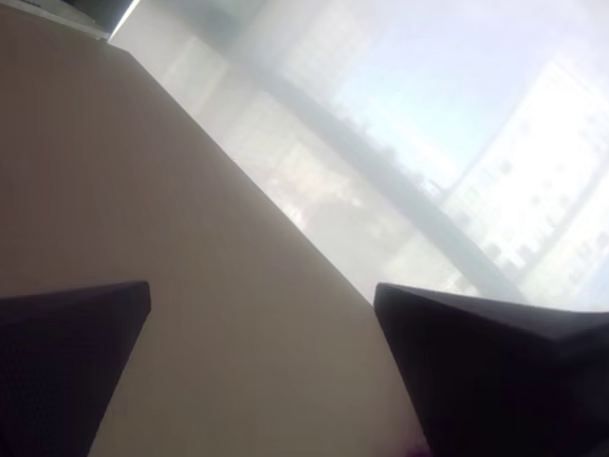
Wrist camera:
Input: Depth to point x=178, y=311, please.
Output: Maybe 281 millimeters.
Input: Does the gap between the lens and point x=571, y=209 exceed 900 millimeters? Yes or no?
Output: no
Input: Can you tell how far point x=485, y=107 is from the camera?
Output: About 633 millimeters.
Input: depth from camera for point x=173, y=237
Output: Somewhere near 357 millimeters.
